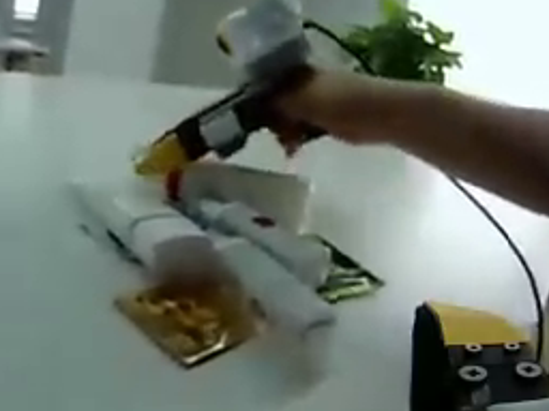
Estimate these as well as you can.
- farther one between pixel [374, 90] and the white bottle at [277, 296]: pixel [374, 90]
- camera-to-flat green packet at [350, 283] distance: 31.7 centimetres
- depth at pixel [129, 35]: 308.3 centimetres
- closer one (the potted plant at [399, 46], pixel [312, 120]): pixel [312, 120]
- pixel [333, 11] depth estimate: 285.3 centimetres
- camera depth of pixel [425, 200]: 60.0 centimetres
